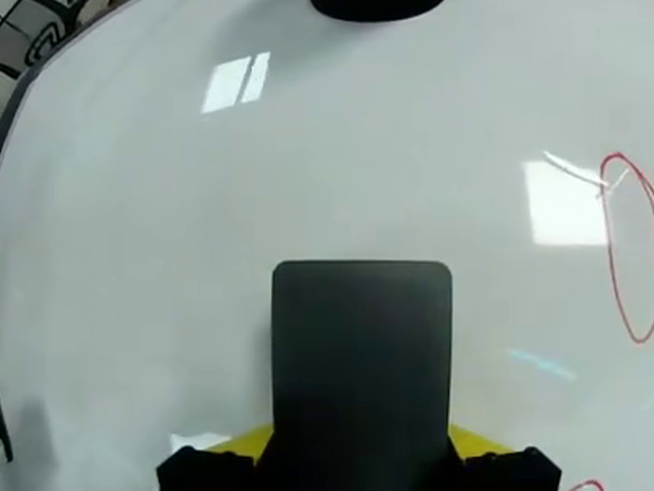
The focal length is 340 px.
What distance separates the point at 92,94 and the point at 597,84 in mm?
337

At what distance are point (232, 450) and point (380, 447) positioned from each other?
0.135 feet

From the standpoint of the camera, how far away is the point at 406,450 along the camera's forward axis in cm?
7.8

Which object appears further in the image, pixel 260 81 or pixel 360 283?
pixel 260 81

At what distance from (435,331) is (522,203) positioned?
0.227 ft

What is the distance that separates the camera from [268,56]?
166 millimetres

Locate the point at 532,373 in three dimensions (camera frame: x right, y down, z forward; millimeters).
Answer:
(74, 44, 101)

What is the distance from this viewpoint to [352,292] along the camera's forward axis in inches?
3.52

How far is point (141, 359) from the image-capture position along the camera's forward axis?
140 mm

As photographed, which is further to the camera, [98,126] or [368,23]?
[98,126]

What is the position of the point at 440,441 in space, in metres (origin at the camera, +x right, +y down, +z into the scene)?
(0.030, 0.052, 0.078)

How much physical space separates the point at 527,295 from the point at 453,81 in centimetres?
9.9

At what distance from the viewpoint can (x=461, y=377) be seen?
107mm

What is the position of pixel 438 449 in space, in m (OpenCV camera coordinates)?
(0.030, 0.054, 0.078)

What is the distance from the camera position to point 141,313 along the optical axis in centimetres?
14.5

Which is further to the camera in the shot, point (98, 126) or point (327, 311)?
point (98, 126)

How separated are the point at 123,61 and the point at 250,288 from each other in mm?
228

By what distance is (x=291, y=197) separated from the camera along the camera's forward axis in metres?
0.14

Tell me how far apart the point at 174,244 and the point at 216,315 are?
0.04 meters

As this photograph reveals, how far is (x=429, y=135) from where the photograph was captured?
0.13 metres

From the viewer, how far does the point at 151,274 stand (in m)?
0.15

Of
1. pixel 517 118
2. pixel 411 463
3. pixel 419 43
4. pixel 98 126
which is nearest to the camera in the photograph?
pixel 411 463

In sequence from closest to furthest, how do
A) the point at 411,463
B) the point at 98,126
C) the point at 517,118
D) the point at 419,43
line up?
1. the point at 411,463
2. the point at 517,118
3. the point at 419,43
4. the point at 98,126
